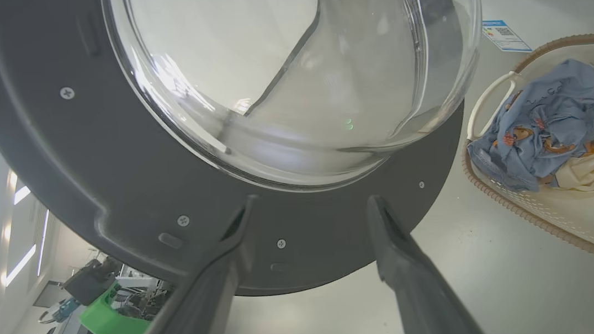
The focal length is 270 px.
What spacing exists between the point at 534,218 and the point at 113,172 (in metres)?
0.410

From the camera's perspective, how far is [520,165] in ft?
1.148

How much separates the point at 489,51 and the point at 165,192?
65.5 centimetres

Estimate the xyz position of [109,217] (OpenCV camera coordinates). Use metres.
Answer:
(-0.106, 0.028, 0.156)

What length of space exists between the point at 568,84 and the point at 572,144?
0.072m

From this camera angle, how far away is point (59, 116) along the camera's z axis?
14.9 centimetres

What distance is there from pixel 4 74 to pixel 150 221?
0.107m

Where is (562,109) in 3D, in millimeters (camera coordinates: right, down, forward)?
(324, -70, 309)

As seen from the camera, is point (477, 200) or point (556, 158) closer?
point (556, 158)

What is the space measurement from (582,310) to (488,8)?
42.6cm

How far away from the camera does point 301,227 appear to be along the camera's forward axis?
0.657 feet

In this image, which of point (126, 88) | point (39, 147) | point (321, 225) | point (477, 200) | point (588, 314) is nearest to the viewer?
point (39, 147)

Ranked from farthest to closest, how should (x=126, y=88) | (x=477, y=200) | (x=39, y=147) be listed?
(x=477, y=200), (x=126, y=88), (x=39, y=147)

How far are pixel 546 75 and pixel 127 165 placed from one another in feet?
1.461

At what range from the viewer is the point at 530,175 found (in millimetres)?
349

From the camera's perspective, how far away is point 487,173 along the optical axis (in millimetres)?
382

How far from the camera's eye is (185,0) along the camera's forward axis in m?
0.167

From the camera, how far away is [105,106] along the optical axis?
0.519 ft

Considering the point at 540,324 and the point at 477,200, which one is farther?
the point at 477,200

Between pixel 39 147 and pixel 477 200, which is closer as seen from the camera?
pixel 39 147

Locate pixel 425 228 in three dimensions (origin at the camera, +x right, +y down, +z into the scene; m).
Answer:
(0.266, 0.126, 0.553)

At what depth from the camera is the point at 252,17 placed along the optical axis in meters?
0.183

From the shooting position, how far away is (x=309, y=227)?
203 millimetres
